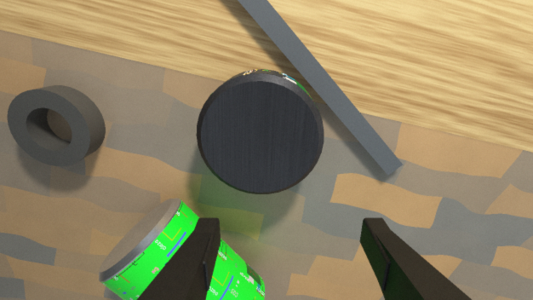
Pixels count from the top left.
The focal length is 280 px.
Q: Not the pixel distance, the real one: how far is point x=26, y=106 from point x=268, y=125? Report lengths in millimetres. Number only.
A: 169
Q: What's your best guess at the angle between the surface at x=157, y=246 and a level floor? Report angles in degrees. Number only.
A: 45
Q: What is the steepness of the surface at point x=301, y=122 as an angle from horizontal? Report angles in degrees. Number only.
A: 0
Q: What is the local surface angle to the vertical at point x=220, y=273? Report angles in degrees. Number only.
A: 23
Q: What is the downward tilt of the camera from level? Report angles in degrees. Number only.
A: 68
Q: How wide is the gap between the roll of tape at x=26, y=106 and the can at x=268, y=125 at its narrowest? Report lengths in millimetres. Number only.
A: 80
